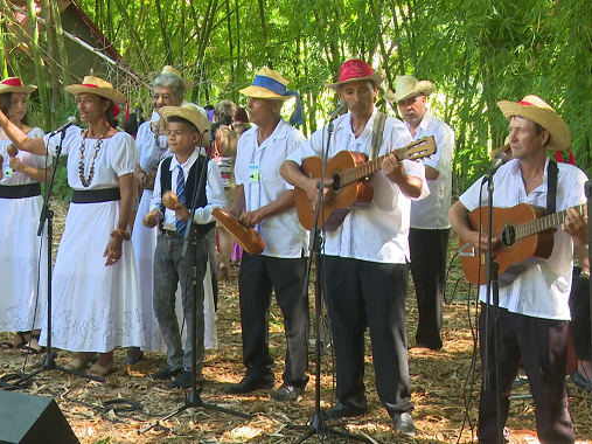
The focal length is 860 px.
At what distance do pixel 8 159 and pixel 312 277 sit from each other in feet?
13.2

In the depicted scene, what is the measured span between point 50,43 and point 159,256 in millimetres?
7500

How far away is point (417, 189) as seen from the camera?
4250 mm

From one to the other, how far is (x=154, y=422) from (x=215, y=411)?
1.17 ft

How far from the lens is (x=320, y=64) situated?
11.9 m

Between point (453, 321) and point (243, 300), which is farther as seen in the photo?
point (453, 321)

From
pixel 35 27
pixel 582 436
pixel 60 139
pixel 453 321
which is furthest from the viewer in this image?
pixel 35 27

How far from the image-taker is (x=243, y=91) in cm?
510

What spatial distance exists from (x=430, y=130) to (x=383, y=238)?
2030mm

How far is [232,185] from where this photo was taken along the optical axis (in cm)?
838

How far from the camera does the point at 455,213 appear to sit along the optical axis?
4.07m

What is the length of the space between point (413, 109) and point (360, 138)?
1955 mm

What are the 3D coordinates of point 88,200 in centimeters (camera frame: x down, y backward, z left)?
(-14, -558, 136)

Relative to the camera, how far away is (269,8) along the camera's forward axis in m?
15.7

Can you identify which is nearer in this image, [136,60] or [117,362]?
[117,362]

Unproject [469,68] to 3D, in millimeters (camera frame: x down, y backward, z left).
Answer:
(-1395, -7868, -1579)

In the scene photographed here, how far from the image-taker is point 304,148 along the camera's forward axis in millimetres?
4782

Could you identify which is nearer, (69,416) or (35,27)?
(69,416)

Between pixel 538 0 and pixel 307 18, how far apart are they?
5.34 m

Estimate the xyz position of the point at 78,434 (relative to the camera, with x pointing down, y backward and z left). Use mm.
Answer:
(1140, -4587, 1168)

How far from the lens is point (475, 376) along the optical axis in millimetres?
5571

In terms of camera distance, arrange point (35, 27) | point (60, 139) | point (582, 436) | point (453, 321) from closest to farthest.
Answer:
point (582, 436)
point (60, 139)
point (453, 321)
point (35, 27)

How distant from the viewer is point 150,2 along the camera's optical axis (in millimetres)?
16444
